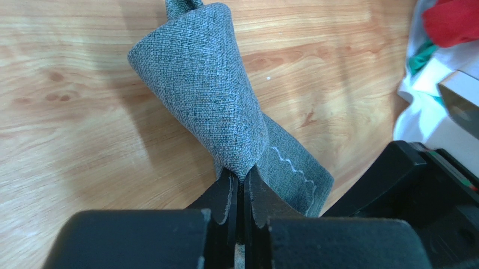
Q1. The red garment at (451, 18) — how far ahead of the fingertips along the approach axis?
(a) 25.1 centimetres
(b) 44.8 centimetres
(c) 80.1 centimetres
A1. (a)

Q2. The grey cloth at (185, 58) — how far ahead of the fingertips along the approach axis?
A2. 2.3 centimetres

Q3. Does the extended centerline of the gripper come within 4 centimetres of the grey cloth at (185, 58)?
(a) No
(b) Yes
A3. (a)

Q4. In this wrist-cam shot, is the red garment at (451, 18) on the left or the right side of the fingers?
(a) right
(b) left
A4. (a)

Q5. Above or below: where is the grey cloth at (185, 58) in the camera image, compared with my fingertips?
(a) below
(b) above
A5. (b)

